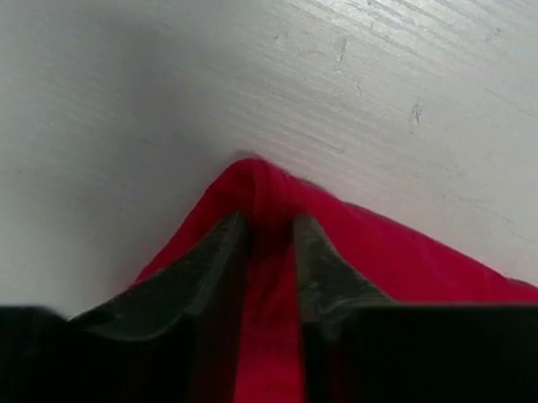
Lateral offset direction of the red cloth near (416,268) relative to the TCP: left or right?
Right.
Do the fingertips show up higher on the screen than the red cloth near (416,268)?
Yes.
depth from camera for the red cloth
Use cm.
Roughly 17.6 cm.
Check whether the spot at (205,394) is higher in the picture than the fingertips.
No.
